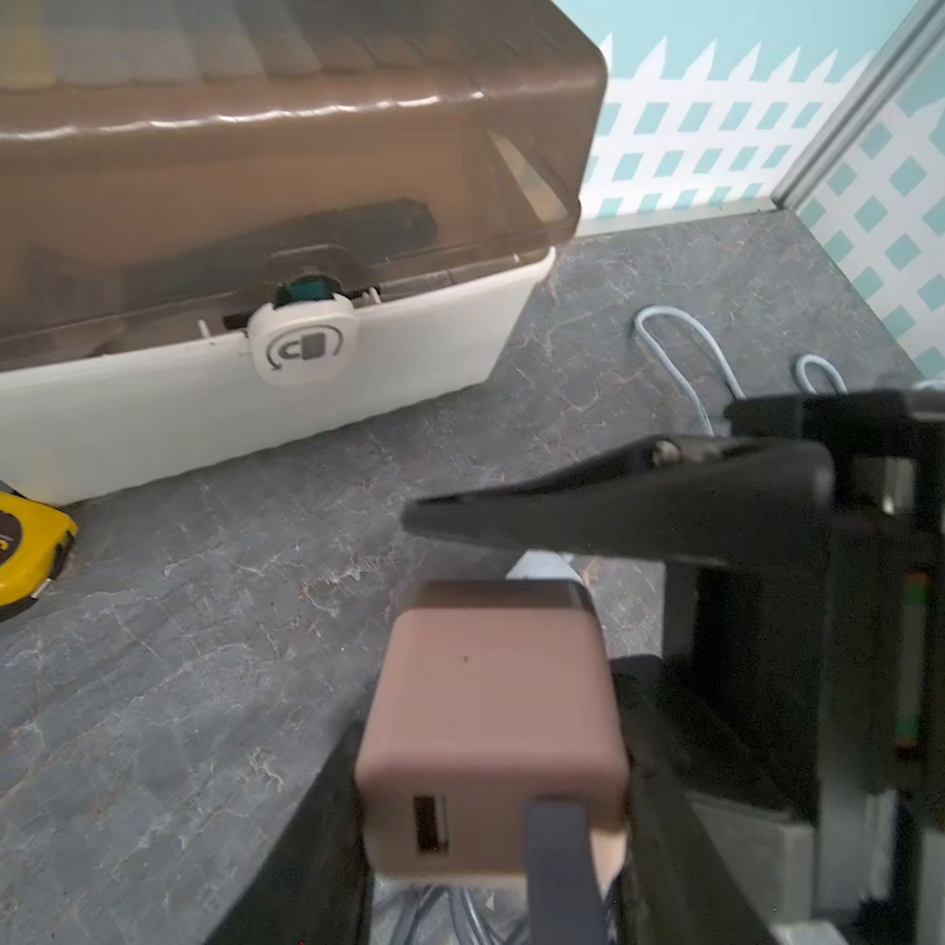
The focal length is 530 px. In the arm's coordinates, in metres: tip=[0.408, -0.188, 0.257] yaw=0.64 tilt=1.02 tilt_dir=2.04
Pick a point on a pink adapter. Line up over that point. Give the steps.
Pink adapter: at (492, 719)
Going straight down, the gripper lands at: (375, 777)
Gap right in the picture ≈ -0.004 m
Gap up in the picture ≈ 0.004 m
Picture right, in the arm's axes = (cos(yaw), sin(yaw)) = (cos(0.64), sin(0.64)) = (0.802, 0.597)
Picture up, in the arm's axes = (-sin(yaw), cos(yaw)) = (-0.597, 0.802)
Move = gap right · picture right + gap up · picture up = -0.004 · (0.802, 0.597) + 0.004 · (-0.597, 0.802) = (-0.006, 0.001) m
Goal = tip + move = (0.408, -0.188) + (-0.006, 0.001) = (0.402, -0.187) m
Distance to move = √((-0.006)² + 0.001²) = 0.006 m
Lined up before moving (within 0.02 m)? 0.006 < 0.02, so yes
